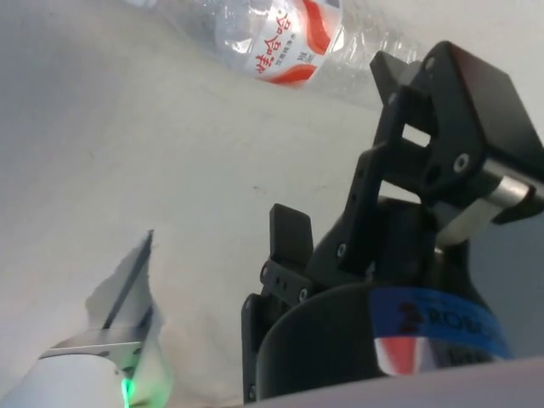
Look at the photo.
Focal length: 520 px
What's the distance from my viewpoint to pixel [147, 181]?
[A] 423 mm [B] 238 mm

[A]

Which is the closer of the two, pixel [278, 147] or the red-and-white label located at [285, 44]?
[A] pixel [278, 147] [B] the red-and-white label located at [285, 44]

[B]

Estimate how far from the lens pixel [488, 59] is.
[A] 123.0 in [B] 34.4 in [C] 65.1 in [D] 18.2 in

[D]

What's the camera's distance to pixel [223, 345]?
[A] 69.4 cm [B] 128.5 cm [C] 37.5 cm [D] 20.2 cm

[A]

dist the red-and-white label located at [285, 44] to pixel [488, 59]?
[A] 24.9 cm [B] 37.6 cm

[A]

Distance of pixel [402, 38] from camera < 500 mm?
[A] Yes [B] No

[A]

